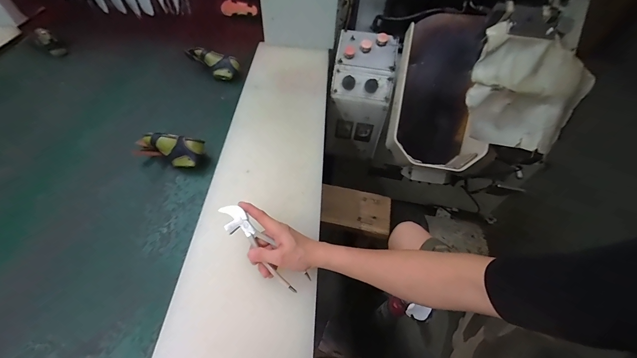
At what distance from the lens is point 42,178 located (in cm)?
65.6

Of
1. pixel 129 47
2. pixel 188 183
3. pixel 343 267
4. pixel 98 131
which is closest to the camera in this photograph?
pixel 343 267

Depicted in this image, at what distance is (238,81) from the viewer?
88.5 centimetres

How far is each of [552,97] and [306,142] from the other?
489mm

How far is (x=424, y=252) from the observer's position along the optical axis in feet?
1.336

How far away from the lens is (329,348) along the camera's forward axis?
108.6cm

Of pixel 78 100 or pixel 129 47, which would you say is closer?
pixel 78 100

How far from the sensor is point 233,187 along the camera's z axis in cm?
58.9

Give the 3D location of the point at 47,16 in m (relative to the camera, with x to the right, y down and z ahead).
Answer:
(-0.984, -0.590, 0.986)

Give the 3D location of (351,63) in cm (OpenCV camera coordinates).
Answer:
(10.3, -36.1, 84.7)

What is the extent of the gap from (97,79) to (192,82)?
0.280 meters

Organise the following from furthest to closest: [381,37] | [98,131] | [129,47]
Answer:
[129,47] → [381,37] → [98,131]

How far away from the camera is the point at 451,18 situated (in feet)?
2.485

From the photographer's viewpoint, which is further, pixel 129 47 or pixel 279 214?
pixel 129 47

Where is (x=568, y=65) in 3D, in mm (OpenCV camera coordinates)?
(449, -203, 488)

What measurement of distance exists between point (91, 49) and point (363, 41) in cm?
96.4

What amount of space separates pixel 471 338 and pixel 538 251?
0.943m

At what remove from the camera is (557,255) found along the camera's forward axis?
107.2 cm

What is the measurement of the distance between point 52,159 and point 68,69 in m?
0.389

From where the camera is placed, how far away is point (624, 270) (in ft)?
3.200

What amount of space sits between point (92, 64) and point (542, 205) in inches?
66.08

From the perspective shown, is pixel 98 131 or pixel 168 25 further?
pixel 168 25

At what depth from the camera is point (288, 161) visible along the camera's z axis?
63.8 centimetres
